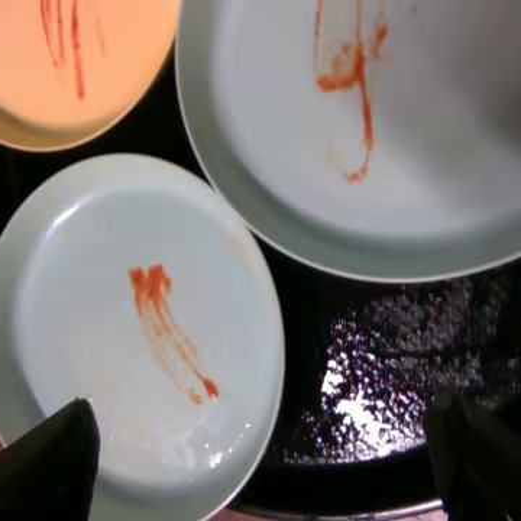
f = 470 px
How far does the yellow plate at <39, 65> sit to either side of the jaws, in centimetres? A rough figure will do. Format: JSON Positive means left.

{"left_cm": 12}

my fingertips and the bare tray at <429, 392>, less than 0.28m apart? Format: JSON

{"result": true}

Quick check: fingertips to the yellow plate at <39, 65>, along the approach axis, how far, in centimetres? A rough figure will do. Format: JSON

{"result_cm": 21}

